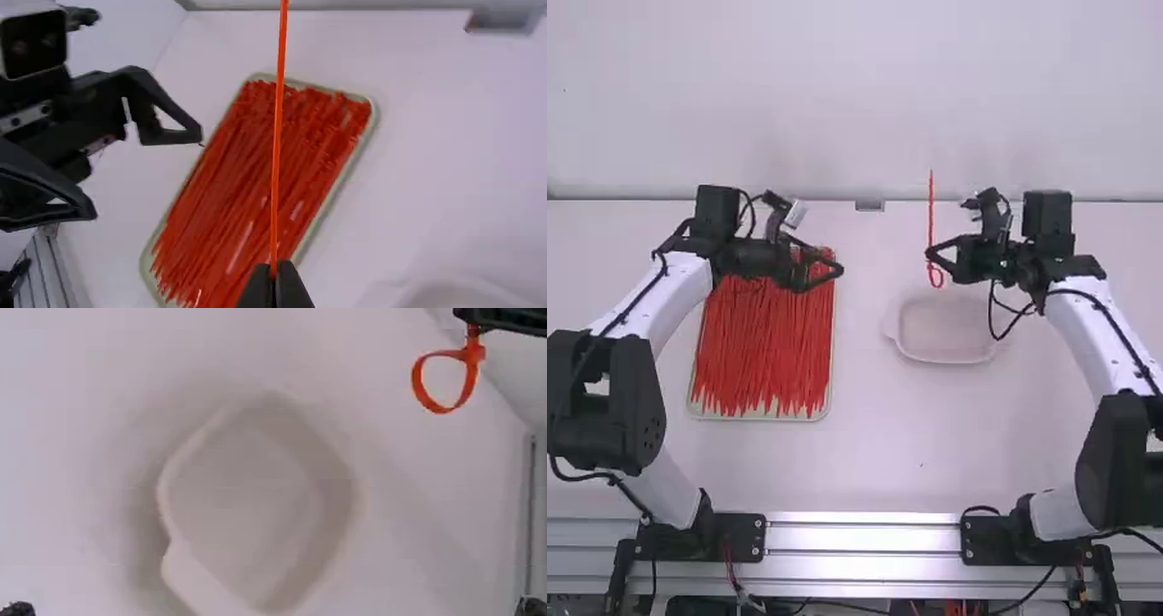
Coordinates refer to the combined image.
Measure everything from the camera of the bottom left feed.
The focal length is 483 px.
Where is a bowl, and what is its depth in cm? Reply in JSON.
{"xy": [161, 509], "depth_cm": 29.8}
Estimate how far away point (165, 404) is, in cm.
39.5
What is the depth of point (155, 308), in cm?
44.4
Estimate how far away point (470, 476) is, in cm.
66.4
